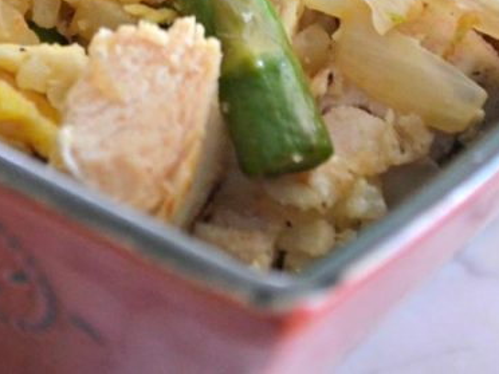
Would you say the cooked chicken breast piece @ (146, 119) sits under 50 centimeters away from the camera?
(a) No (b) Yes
b
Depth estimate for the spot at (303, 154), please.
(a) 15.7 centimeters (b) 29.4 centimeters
b
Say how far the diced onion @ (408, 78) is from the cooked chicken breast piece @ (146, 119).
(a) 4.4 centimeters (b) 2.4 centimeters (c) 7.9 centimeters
a
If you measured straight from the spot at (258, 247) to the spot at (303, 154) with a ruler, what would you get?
1.3 centimeters
